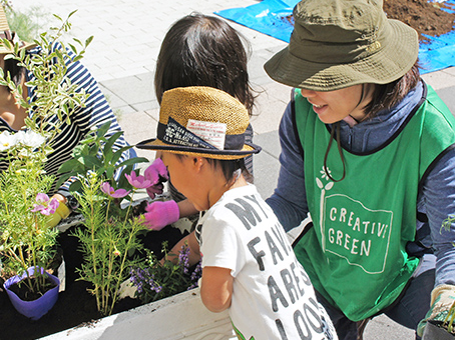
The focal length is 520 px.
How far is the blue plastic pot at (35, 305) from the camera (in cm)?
144.6
